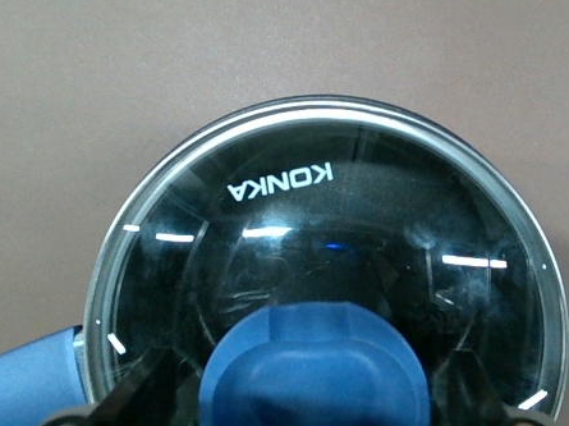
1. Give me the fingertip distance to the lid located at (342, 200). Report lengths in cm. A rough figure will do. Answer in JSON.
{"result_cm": 5}
